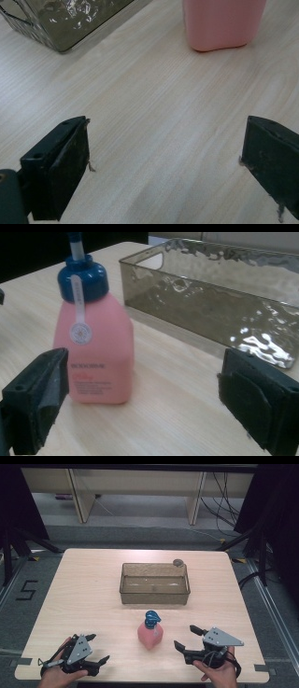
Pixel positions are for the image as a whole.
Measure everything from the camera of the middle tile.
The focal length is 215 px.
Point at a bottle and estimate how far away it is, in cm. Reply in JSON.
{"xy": [98, 356], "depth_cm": 17.5}
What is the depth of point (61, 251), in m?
1.16
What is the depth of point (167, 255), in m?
0.41
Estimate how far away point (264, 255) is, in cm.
32.3
